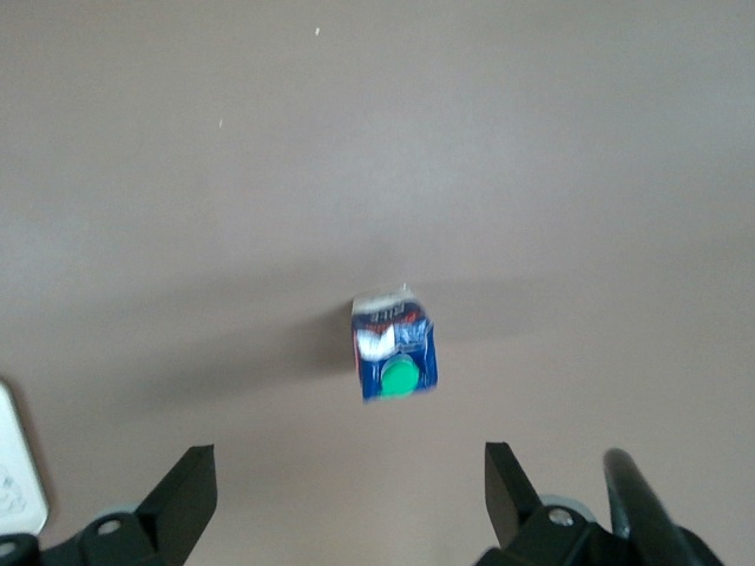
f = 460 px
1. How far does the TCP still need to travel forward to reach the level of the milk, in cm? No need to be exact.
approximately 22 cm
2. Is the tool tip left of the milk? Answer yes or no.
yes
